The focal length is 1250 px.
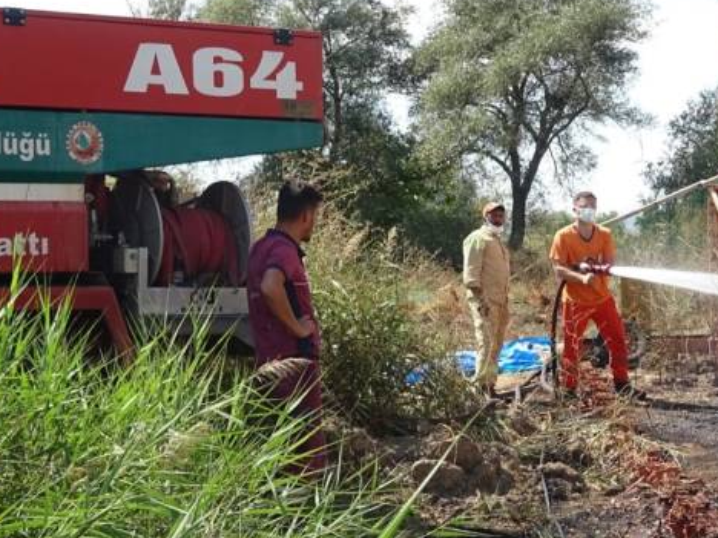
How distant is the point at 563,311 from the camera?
967cm

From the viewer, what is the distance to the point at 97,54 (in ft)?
21.6

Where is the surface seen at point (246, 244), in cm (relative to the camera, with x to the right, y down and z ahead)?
(-65, -14, 722)

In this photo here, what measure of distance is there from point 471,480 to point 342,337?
4.75 feet

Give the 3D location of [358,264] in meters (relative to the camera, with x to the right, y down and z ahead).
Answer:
(0.00, -0.03, 8.00)

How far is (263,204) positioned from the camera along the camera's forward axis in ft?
33.2

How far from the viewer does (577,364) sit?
9076 mm

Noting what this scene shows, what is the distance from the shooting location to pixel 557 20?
4077 centimetres

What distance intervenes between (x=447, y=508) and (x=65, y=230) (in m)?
2.46

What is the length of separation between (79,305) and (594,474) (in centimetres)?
291

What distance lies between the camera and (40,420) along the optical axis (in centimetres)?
314

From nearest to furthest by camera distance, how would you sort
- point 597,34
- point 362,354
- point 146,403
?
point 146,403, point 362,354, point 597,34

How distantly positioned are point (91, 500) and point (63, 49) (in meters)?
4.13

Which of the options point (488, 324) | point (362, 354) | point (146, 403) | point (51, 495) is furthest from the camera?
point (488, 324)

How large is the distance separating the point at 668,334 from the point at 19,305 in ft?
23.2

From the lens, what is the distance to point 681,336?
37.0 ft

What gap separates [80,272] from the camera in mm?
6633

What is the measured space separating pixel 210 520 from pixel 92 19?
13.7 feet

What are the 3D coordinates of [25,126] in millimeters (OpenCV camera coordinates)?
(-1706, -730, 6479)

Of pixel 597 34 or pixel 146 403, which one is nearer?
pixel 146 403

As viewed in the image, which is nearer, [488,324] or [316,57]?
[316,57]

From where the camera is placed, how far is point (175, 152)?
6756mm
